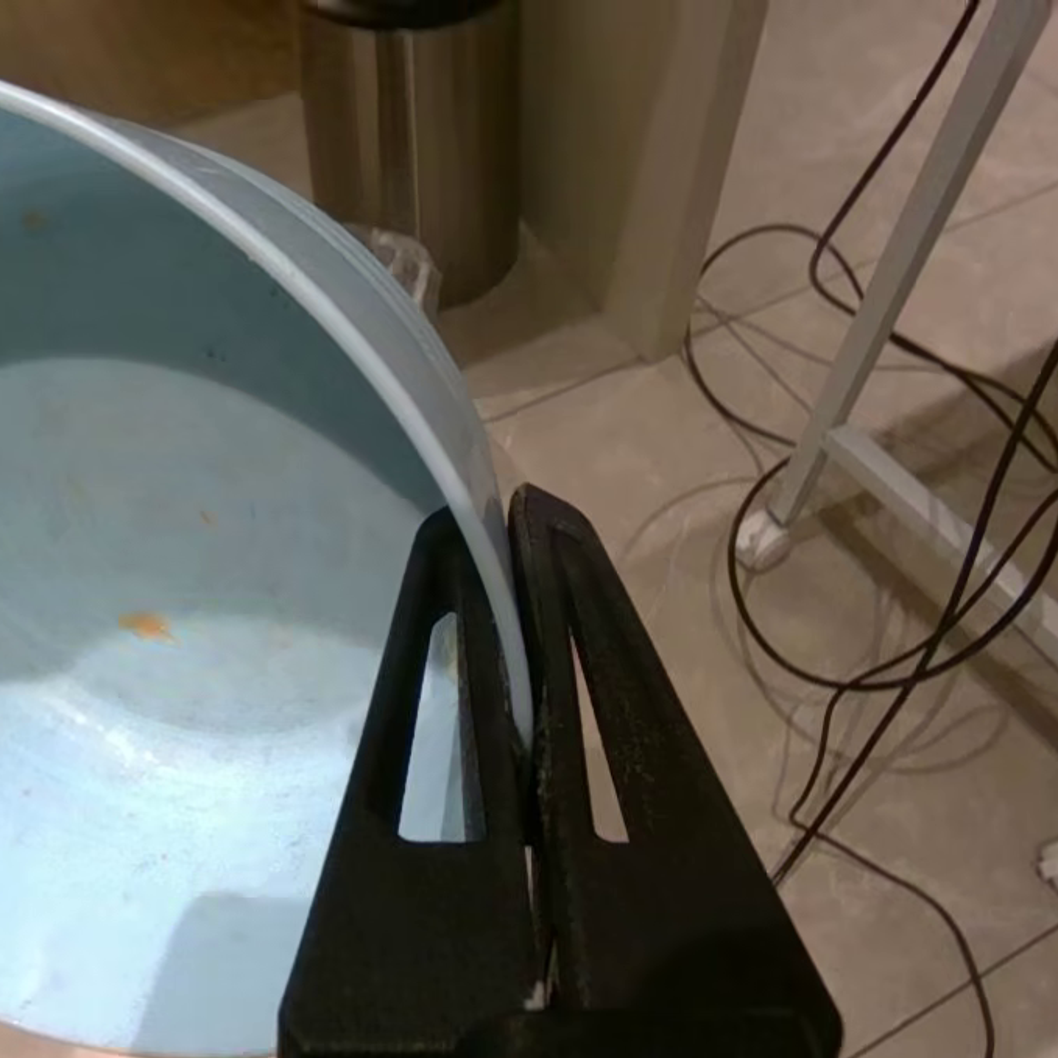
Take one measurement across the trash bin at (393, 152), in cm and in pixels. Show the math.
Real span ≈ 20.0 cm
Edge pixels: (309, 152), (518, 152)
Span in the image = 518 - 309 = 209 px
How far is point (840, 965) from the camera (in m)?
0.70
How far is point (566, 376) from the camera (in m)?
1.00
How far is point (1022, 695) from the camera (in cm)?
80.5
